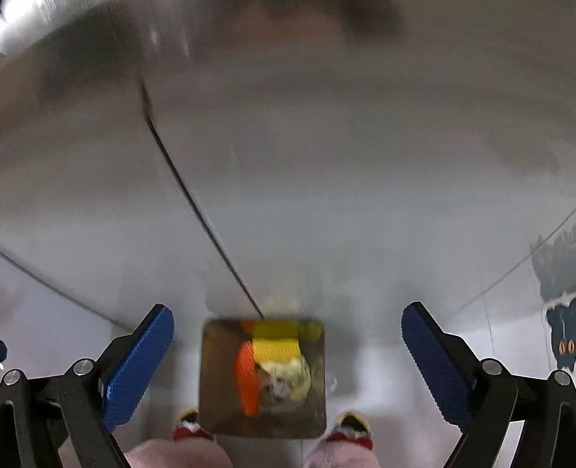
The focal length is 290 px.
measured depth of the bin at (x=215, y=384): 40.4 cm
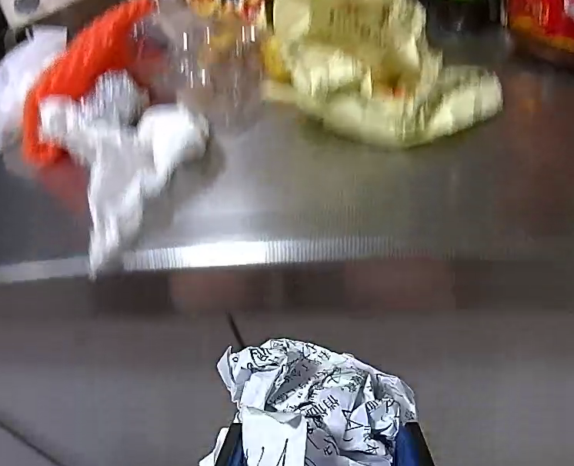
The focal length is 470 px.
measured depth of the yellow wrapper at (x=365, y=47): 23.2 cm
